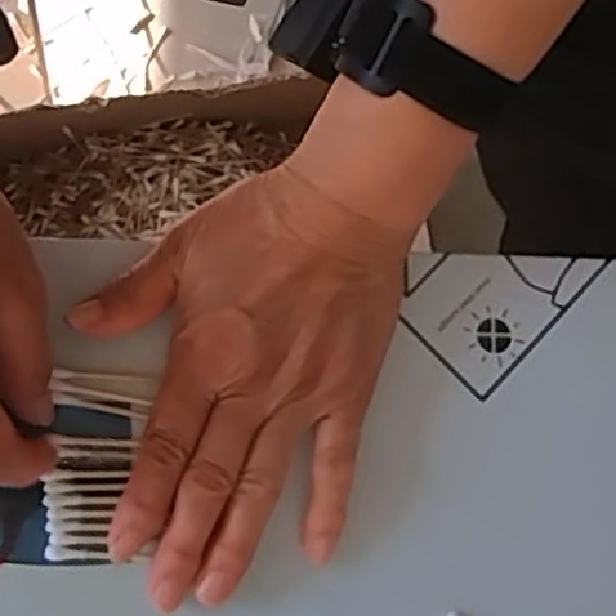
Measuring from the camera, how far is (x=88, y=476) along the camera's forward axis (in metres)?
0.331

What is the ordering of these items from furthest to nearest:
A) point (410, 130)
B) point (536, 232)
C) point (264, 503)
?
point (536, 232) → point (264, 503) → point (410, 130)

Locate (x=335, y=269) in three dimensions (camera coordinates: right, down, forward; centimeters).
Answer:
(0.9, -1.6, 32.4)

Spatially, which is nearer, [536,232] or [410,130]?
[410,130]

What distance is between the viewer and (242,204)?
0.320 metres

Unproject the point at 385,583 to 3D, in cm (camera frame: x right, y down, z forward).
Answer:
(2.6, 10.1, 35.2)

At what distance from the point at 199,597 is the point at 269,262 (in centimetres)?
12.7

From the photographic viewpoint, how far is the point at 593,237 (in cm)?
46.4

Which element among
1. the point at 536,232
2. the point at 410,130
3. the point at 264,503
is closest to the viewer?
the point at 410,130

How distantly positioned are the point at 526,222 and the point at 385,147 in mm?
207

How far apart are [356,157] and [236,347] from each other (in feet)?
0.270

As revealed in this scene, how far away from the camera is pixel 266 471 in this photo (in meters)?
0.329

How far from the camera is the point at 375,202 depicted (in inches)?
12.35

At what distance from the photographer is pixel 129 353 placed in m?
0.343

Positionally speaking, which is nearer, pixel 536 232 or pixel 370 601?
pixel 370 601

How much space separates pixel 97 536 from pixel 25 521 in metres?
0.029

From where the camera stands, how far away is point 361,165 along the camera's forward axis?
1.009 ft

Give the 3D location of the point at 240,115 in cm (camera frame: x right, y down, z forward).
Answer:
(-6.2, -18.0, 76.2)

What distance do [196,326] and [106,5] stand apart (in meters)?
0.585

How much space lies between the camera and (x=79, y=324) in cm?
32.0

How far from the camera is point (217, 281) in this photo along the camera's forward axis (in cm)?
31.6

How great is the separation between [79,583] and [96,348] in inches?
3.45
